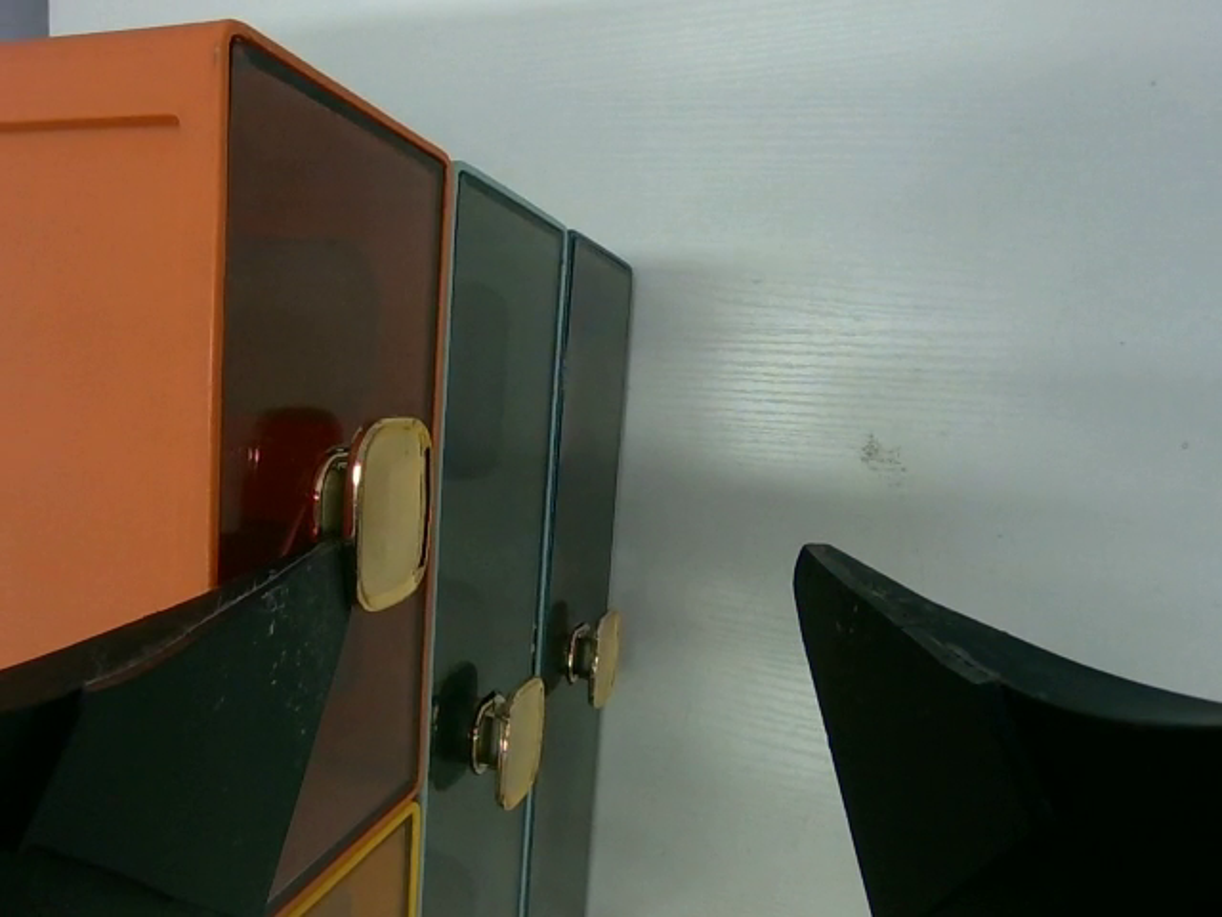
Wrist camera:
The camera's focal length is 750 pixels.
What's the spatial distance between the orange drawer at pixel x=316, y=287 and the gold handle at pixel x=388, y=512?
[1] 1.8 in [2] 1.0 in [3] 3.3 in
1
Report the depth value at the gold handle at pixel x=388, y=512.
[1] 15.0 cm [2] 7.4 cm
1
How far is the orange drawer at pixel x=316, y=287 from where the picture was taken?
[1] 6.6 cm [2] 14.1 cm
2
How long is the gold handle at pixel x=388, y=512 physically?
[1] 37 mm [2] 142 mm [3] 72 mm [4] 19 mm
1
